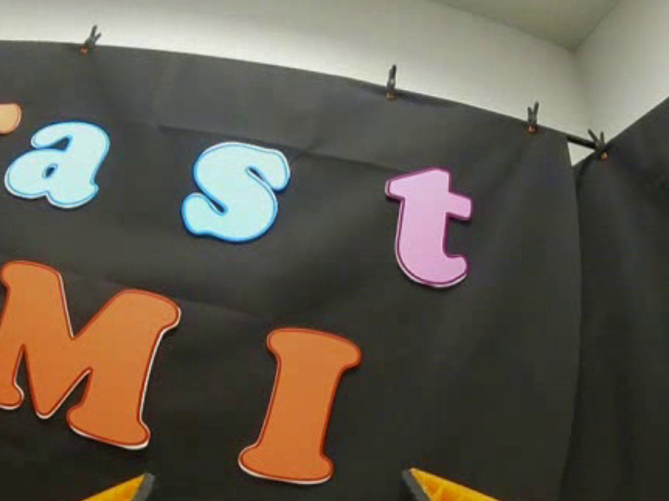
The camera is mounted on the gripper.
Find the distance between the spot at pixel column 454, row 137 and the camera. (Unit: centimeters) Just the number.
100.3

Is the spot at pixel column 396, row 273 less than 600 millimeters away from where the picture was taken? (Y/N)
N

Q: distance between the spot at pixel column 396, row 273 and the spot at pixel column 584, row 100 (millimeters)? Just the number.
1889

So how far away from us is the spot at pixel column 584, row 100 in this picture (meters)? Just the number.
2.131

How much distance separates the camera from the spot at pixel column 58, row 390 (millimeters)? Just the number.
679

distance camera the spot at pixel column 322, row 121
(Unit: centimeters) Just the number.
95.4

